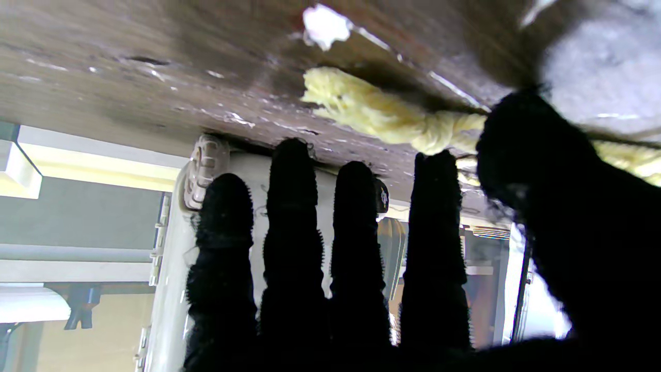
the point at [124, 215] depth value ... 43.2 centimetres
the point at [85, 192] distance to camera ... 40.5 centimetres
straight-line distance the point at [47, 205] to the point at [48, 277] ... 10.0 centimetres
